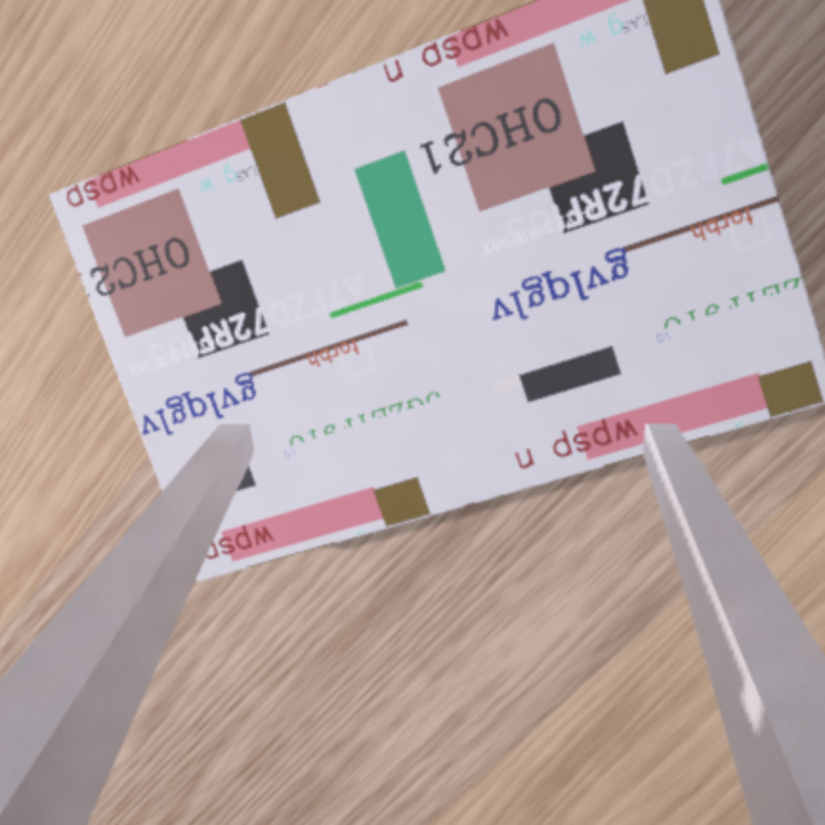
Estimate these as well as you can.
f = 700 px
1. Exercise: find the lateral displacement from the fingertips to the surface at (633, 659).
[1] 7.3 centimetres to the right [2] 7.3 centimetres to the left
1
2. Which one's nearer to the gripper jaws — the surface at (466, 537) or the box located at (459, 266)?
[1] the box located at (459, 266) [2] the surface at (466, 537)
1
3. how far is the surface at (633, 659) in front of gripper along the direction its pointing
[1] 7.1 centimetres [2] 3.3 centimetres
1
